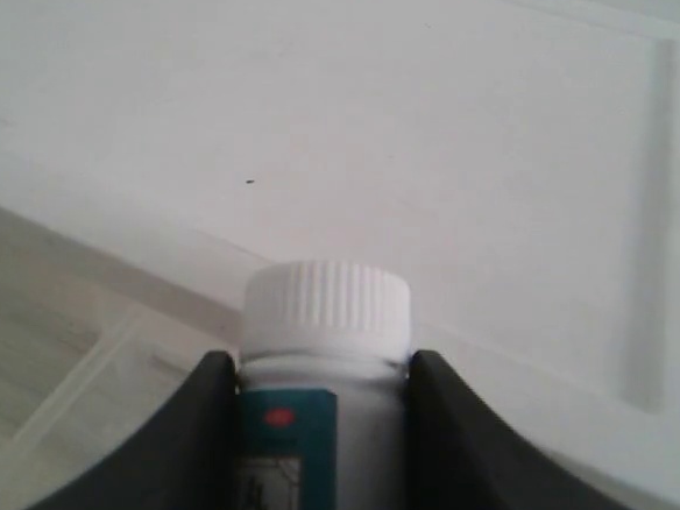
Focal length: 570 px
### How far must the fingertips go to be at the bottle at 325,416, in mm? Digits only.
25

